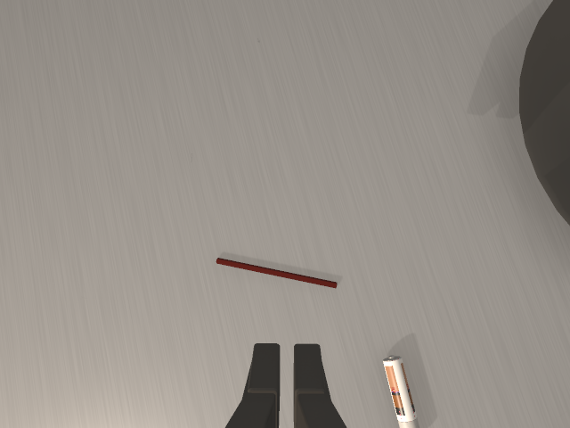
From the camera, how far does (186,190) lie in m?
0.258

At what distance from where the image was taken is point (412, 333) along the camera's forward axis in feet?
0.760

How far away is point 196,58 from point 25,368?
8.94 inches

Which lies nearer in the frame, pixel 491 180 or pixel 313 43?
pixel 491 180

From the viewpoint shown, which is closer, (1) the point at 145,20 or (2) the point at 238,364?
(2) the point at 238,364

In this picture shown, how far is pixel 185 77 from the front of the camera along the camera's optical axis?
0.273 m

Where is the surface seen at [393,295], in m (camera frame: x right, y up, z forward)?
(0.064, -0.048, 0.236)

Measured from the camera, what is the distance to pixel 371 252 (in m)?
0.242

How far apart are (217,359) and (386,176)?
152 millimetres

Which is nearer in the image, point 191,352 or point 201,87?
point 191,352

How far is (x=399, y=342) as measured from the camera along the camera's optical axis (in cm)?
23.1

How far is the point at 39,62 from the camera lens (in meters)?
0.284

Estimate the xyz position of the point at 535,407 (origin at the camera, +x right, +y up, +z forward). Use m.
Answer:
(0.138, -0.106, 0.220)

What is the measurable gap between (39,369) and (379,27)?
0.308 metres

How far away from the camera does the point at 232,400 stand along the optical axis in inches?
9.20

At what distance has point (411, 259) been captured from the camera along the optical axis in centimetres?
23.9

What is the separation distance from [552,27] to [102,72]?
0.288m

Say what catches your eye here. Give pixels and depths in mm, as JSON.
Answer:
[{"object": "battery", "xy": [401, 392], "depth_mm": 217}]
